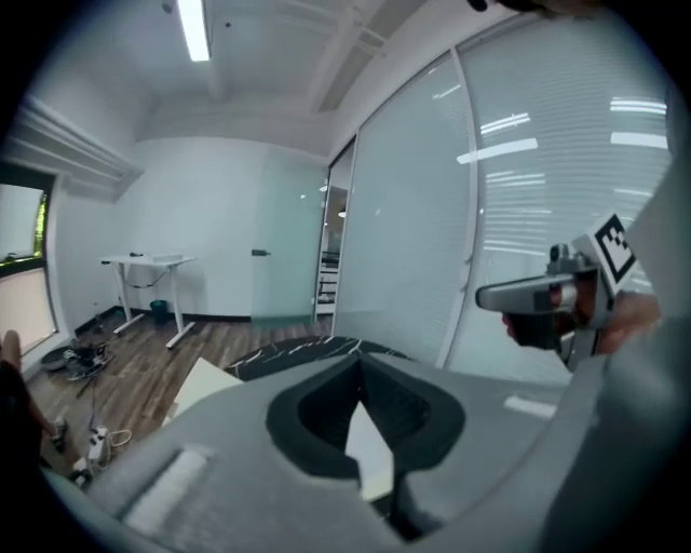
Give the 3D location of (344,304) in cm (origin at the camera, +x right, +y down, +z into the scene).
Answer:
(-6.1, 25.2, 137.8)

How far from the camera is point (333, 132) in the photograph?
1.99m

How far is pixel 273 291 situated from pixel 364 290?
1.45 meters

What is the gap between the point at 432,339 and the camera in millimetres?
625

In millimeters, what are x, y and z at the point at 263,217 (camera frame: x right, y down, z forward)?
(-1091, -708, 1815)

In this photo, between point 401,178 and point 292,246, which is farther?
point 292,246

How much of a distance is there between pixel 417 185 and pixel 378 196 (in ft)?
1.10

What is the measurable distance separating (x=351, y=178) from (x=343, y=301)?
3.679 ft

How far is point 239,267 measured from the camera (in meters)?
1.87

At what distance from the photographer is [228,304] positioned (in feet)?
6.20

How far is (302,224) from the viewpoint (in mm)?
2071

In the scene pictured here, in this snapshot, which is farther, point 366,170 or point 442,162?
point 366,170

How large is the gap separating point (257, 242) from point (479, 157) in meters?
2.15

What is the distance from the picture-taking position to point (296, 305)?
7.302 ft

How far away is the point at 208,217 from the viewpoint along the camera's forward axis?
1.60m

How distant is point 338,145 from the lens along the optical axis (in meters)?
1.73

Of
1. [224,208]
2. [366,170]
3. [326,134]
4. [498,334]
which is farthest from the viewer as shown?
[326,134]
